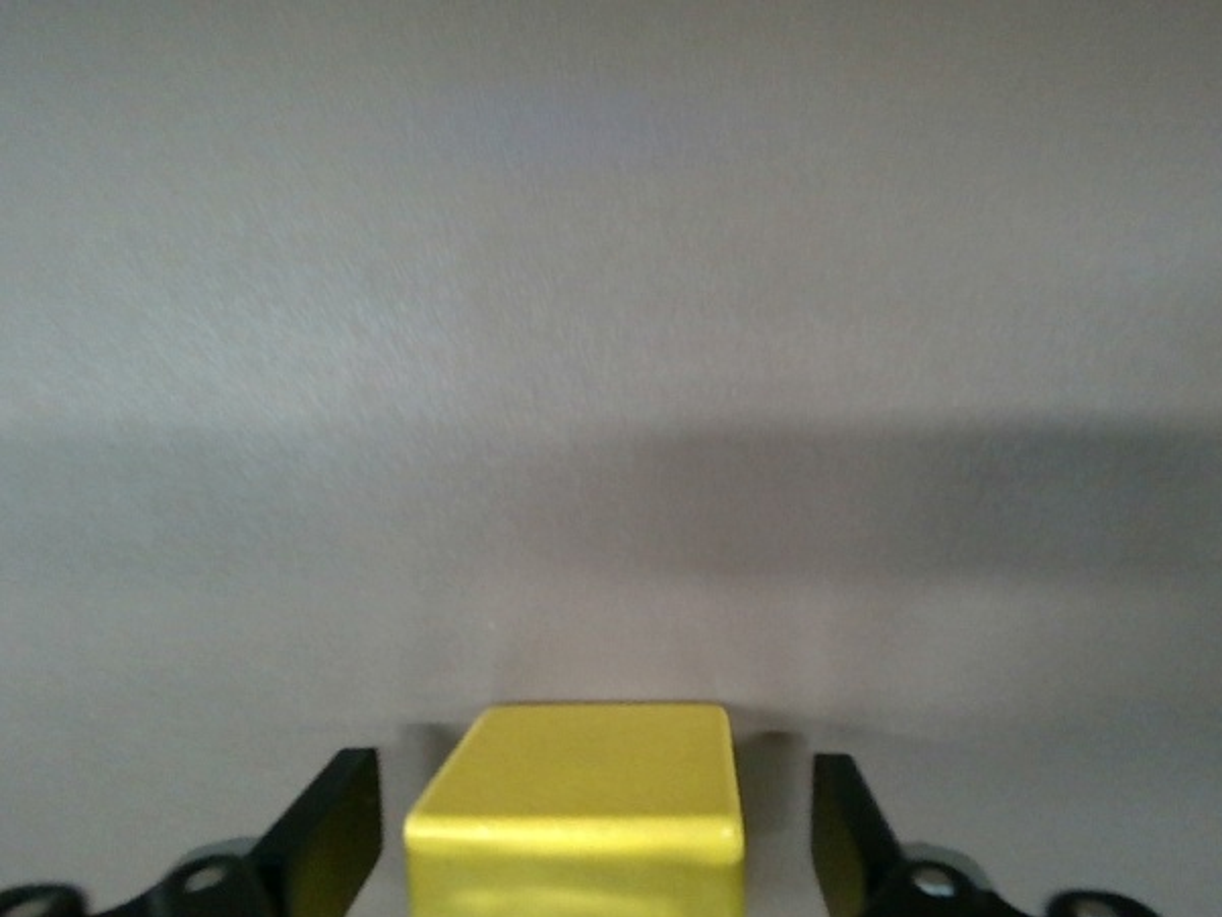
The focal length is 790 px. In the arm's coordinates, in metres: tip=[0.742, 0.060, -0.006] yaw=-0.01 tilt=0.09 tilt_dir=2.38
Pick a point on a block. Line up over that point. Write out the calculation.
Block: at (576, 842)
Going straight down, the gripper lands at: (604, 777)
Offset right in the picture ≈ 0.002 m
Offset up in the picture ≈ 0.012 m (as if seen from straight overhead; perspective puts the point's pixel below the landing spot)
Picture right, in the arm's axes = (cos(yaw), sin(yaw)) = (cos(-0.01), sin(-0.01)) = (1.000, -0.010)
Picture up, in the arm's axes = (-sin(yaw), cos(yaw)) = (0.010, 1.000)
Move = offset right * picture right + offset up * picture up = 0.002 * (1.000, -0.010) + 0.012 * (0.010, 1.000) = (0.002, 0.012) m
Target = tip + move = (0.742, 0.060) + (0.002, 0.012) = (0.744, 0.072) m
Distance to move = sqrt(0.002^2 + 0.012^2) = 0.012 m
Lined up to begin with (within 0.02 m)? 0.012 < 0.02, so yes
